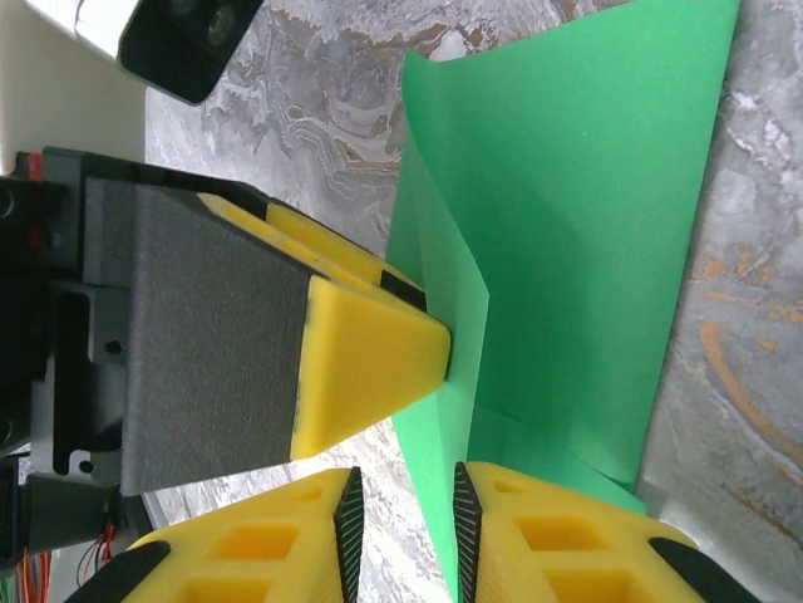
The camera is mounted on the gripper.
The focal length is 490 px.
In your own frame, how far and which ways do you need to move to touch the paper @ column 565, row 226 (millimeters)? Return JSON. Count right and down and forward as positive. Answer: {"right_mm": 38, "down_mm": -38, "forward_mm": 44}
